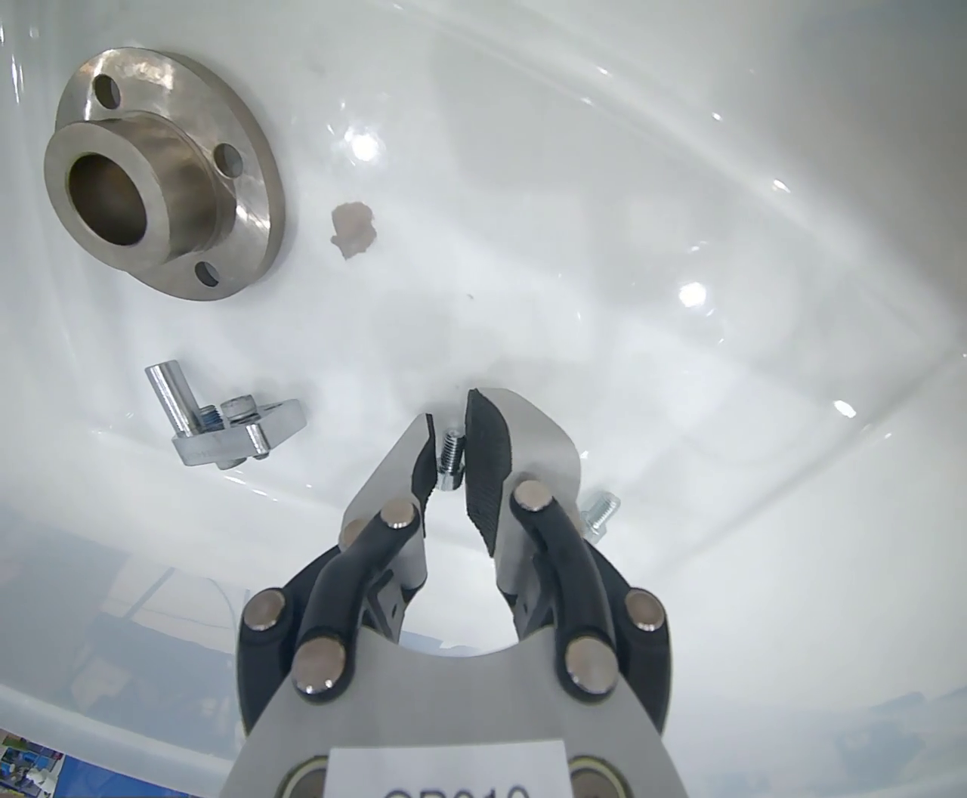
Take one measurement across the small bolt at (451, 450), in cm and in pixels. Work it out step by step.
Physical size ~ 2.4 cm
Endpoints: (450, 491), (452, 427)
Apparent size = sqrt((452 - 450)**2 + (491 - 427)**2) = 64 px
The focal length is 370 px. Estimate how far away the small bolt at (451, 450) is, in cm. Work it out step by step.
Depth = focal length * physical size / apparent size = 370 * 2.4 / 64 = 13.9 cm
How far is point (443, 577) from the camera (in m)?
0.20
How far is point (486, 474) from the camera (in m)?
0.11
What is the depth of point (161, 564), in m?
0.21
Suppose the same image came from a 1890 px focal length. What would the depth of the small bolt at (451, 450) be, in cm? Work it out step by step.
Depth = focal length * physical size / apparent size = 1890 * 2.4 / 64 = 70.9 cm
